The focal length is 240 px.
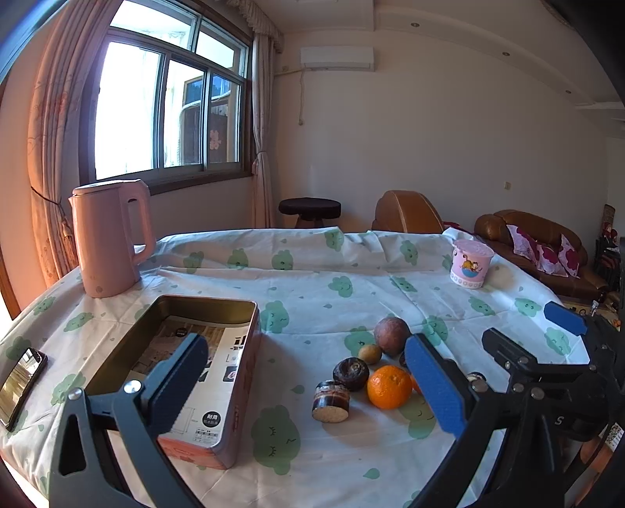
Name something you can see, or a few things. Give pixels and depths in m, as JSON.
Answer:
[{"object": "tin", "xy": [250, 336], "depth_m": 0.240}]

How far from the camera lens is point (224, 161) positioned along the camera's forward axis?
1.997 metres

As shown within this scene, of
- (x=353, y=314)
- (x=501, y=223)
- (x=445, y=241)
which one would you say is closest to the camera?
(x=353, y=314)

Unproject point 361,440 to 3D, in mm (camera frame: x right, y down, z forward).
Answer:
(49, 153, 167)

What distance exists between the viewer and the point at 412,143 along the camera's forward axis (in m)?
2.073

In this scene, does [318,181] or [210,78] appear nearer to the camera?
[210,78]

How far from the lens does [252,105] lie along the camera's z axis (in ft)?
6.342

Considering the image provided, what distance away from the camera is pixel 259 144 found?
2119 mm

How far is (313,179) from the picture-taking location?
2.486 meters

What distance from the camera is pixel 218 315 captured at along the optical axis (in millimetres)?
304

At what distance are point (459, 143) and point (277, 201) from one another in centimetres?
216.0

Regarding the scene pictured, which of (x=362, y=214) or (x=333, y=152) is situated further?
(x=362, y=214)

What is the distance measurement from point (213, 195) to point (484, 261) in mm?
1828

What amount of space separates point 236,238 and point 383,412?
42.2 centimetres

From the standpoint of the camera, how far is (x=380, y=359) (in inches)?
10.27

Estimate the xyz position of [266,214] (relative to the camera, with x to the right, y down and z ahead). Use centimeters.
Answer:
(-39.8, -54.0, 239.0)

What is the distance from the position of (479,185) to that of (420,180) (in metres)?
0.732

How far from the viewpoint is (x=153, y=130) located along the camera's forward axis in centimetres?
108.7
